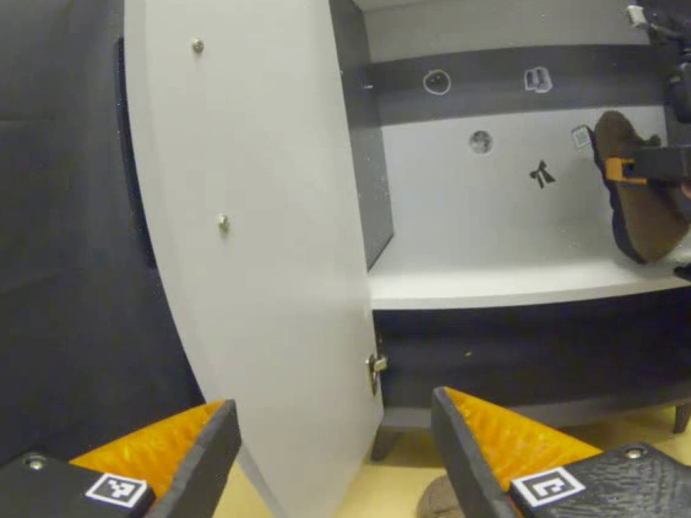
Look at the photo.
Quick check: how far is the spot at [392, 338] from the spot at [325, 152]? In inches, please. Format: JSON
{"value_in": 15.8}
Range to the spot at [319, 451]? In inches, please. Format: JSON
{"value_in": 11.6}
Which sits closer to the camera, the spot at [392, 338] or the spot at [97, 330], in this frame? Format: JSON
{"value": "spot at [392, 338]"}
